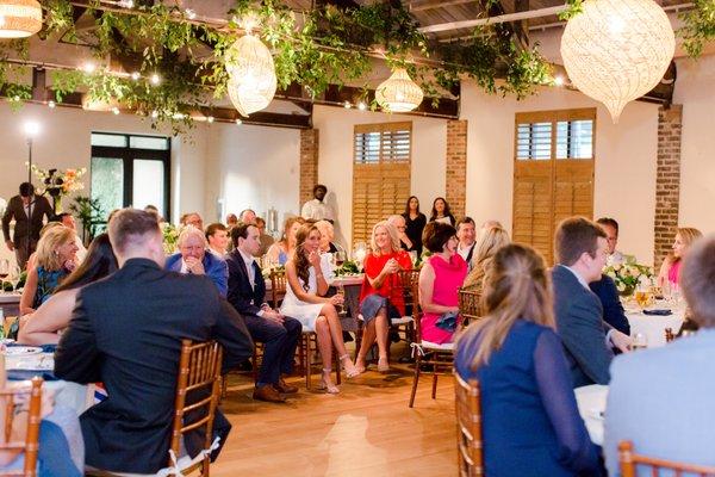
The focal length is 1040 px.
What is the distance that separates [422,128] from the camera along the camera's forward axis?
1590 cm

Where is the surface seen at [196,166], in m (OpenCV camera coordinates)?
(-3.25, -1.45, 20.88)

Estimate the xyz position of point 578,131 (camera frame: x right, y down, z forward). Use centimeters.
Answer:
(291, -140, 1366)

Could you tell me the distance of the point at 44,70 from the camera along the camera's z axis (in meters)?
13.6

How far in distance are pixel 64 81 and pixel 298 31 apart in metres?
3.16

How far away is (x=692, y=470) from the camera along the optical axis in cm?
242

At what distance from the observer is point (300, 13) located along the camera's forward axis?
9.74m

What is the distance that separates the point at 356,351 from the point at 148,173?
40.1 ft

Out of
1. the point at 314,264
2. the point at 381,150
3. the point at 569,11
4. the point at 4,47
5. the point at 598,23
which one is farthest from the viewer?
the point at 381,150

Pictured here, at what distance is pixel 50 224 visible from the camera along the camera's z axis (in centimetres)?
855

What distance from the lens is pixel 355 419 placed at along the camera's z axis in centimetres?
696

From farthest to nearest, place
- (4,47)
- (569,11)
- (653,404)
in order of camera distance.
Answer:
1. (4,47)
2. (569,11)
3. (653,404)

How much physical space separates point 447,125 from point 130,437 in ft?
40.1

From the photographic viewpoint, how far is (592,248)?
4.16 m

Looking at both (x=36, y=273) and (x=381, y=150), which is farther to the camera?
(x=381, y=150)

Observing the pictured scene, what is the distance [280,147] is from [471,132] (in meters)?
4.80

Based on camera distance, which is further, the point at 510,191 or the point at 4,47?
the point at 510,191

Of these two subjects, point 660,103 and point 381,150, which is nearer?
point 660,103

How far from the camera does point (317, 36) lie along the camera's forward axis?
895 cm

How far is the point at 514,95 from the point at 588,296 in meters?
10.6

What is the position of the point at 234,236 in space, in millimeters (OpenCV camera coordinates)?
(-885, -13, 7445)

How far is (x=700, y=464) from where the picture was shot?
251 centimetres

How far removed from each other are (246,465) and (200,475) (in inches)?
68.8
